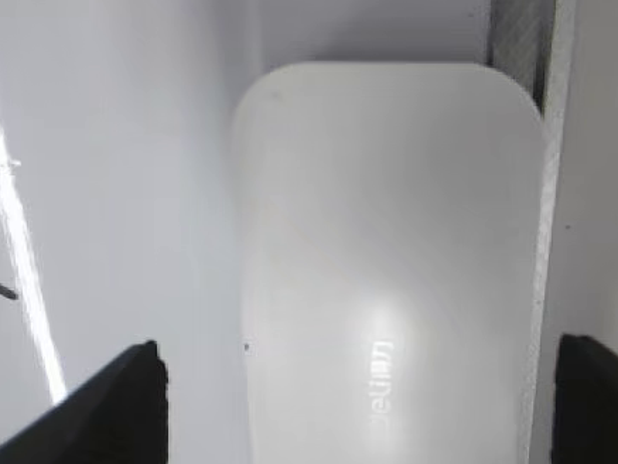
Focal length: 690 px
Prompt: Tell me if pixel (4, 374) is beyond 9 centimetres from the camera.
Response: Yes.

Prompt: Does the camera see pixel (229, 362) at a greater distance than pixel (501, 426)?
Response: Yes.

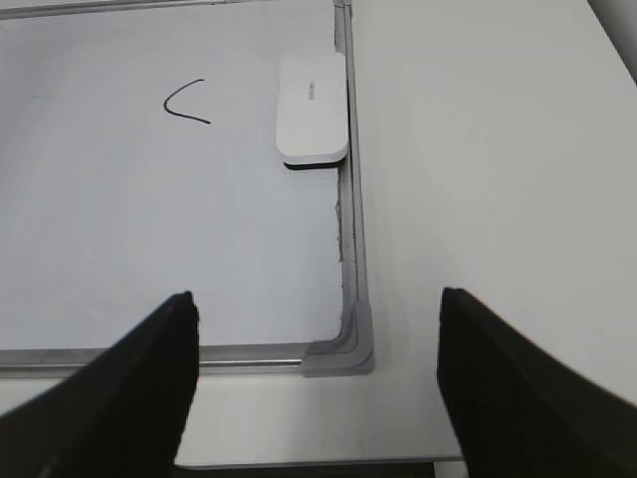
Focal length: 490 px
Prompt: Tell me if pixel (120, 195) is beyond 70 centimetres from the camera.
Response: No.

Prompt: Does the camera see pixel (348, 255) at a greater distance than pixel (342, 357)?
Response: Yes.

